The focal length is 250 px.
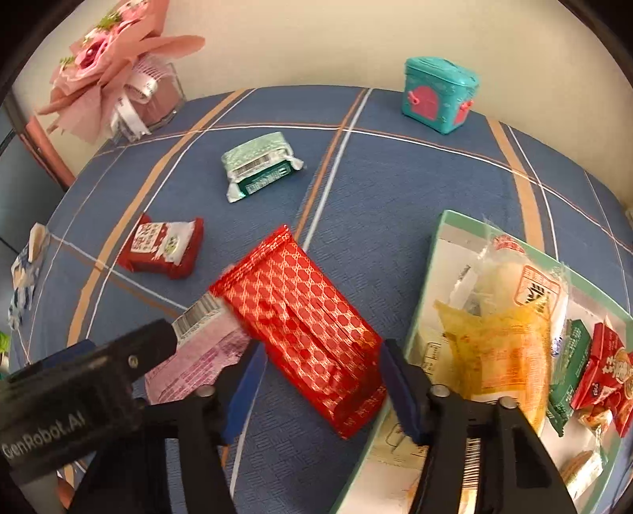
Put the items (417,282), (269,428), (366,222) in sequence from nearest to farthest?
(269,428) < (417,282) < (366,222)

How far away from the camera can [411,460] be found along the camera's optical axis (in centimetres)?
9.7

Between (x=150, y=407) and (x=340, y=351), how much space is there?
0.097m

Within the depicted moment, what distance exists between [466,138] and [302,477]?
37.0cm

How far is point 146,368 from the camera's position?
7.4cm

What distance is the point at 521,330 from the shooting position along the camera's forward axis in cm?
7.0

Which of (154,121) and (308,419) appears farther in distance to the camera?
(154,121)

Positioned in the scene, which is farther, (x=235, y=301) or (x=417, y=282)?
(x=417, y=282)

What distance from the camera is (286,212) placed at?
0.646 ft

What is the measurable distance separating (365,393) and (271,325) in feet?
0.208

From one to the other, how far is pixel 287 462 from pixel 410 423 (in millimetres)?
96

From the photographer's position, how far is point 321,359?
0.121 meters

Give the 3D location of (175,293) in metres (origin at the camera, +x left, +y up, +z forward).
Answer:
(0.113, -0.027, 0.172)

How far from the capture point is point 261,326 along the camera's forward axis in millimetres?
124

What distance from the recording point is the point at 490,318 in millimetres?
83

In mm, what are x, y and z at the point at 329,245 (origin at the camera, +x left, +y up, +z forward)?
(-9, 8, 178)

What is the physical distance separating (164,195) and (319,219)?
18.4cm

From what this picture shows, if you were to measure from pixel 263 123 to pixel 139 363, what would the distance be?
293 mm

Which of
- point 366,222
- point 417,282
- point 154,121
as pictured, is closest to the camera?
point 417,282

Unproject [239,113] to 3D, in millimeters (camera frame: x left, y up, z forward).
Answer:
(112, 212, 302)

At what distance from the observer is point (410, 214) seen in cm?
18.3

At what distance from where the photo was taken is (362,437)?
0.113 m
